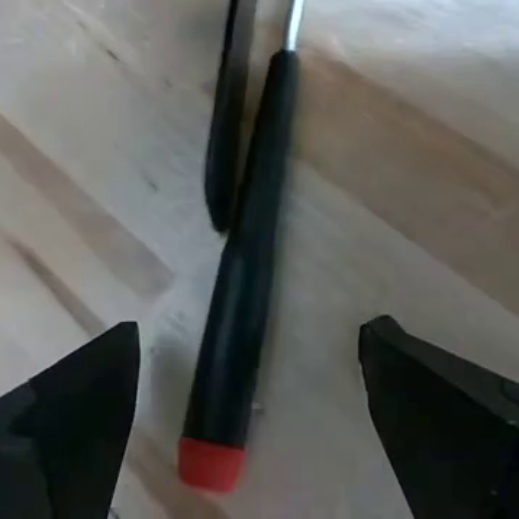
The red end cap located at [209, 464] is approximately 1.4 centimetres in width.
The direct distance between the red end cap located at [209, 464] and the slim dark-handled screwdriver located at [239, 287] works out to 3.9 centimetres.
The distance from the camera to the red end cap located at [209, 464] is 10.1 centimetres.
